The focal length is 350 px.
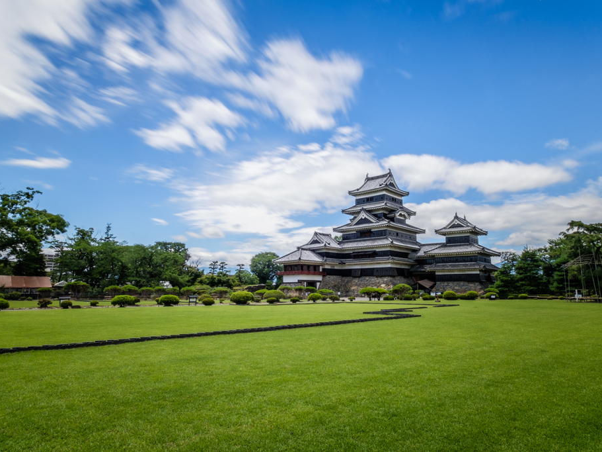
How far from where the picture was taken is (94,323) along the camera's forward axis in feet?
48.7

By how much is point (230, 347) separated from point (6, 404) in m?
4.82

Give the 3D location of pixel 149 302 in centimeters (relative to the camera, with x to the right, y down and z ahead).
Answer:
(-1448, 736, 3384)

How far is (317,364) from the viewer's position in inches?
290

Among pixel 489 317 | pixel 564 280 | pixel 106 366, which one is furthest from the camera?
pixel 564 280

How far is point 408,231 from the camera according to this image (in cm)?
5292

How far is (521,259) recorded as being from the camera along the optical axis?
4126 cm

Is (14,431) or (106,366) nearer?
(14,431)

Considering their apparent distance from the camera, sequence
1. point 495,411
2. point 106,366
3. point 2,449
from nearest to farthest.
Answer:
point 2,449, point 495,411, point 106,366

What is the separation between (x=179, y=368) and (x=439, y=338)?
24.4ft

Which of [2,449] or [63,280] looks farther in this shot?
[63,280]

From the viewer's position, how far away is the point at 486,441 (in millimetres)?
4254

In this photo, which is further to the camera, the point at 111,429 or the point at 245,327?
the point at 245,327

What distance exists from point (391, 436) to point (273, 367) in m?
3.29

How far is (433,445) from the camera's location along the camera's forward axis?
4.15m

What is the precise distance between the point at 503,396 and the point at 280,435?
3705 mm

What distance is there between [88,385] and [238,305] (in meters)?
23.6

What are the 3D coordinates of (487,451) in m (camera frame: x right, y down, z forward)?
(2.16, 2.61, 4.06)

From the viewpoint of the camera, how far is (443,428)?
4.56m

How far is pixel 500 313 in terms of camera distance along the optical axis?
19147 mm

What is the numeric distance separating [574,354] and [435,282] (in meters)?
40.9

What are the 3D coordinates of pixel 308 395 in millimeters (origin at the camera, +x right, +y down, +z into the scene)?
(129, 2685, 5590)

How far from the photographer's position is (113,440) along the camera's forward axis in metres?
4.24
